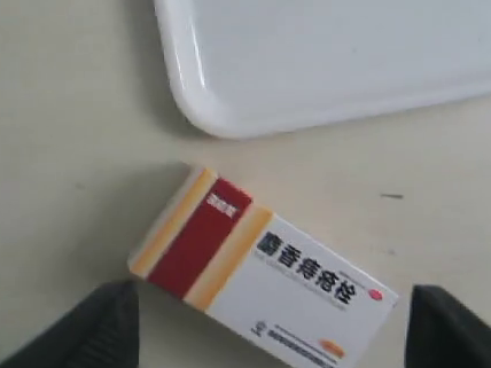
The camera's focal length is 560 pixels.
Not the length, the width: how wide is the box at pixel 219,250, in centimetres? ~5.6 cm
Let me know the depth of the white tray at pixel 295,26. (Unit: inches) ~11.4 in
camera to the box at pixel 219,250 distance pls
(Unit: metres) ~0.260 m
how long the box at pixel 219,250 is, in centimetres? ~12.1 cm
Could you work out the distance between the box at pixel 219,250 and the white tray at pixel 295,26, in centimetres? ~12.0 cm
